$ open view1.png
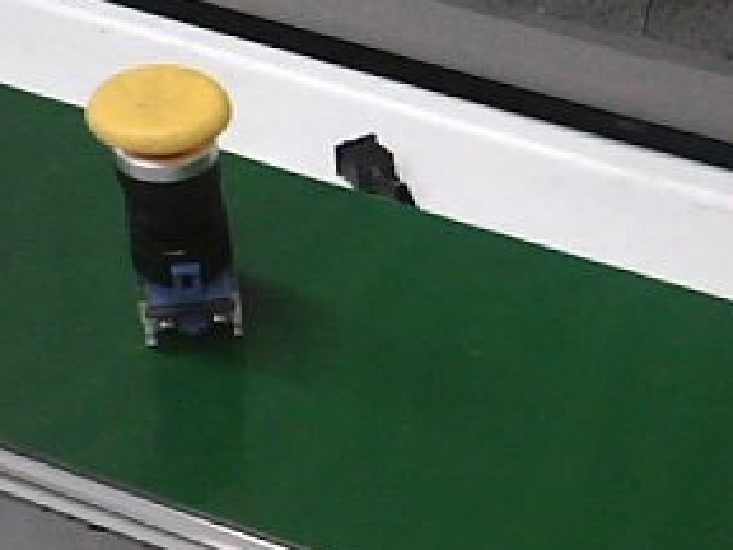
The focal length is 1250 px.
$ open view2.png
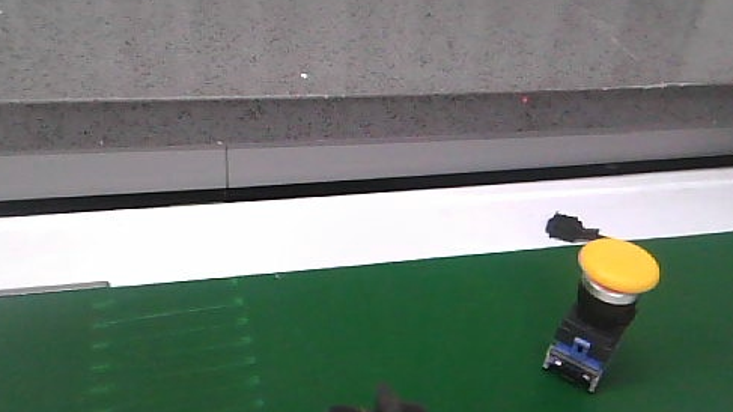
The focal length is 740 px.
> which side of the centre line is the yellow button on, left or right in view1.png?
left
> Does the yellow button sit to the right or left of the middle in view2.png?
right
